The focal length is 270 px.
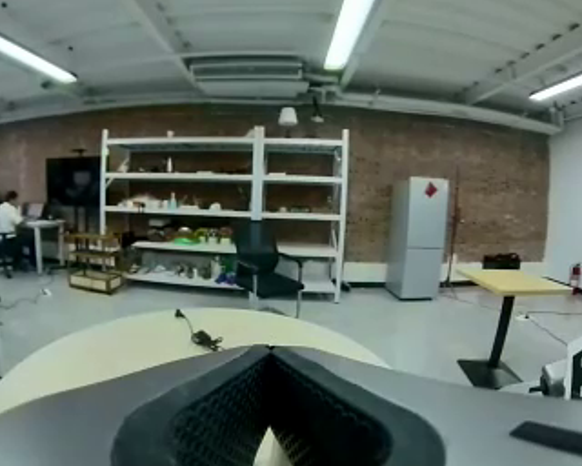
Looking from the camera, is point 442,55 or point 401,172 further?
point 401,172

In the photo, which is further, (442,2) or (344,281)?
(344,281)

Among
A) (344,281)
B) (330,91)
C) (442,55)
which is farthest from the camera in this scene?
(344,281)

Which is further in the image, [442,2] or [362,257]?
[362,257]

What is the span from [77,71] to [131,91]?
0.844 meters

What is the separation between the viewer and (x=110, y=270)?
297.7cm

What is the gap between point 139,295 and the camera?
108.73 inches

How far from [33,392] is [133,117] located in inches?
155.55

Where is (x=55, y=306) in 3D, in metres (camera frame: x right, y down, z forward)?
(-2.341, 0.788, 2.169)

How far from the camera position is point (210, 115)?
3422 millimetres

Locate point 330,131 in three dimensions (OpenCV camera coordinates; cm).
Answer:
(53.6, -134.3, 351.9)

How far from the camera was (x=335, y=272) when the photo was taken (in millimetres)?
3425

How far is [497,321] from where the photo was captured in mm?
2541

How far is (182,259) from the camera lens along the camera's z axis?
3.301m

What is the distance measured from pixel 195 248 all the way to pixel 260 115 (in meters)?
1.944

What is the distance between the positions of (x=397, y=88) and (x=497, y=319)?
10.494 feet

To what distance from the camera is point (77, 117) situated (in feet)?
10.762

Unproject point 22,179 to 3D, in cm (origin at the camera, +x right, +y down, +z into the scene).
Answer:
(-441.3, -83.1, 328.3)

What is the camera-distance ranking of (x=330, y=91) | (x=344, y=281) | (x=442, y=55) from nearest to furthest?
(x=442, y=55)
(x=330, y=91)
(x=344, y=281)

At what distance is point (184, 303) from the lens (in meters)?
2.751

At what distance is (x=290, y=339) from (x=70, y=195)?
3.858 meters

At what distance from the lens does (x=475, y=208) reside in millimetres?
3734

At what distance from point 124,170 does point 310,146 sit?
235.8 centimetres
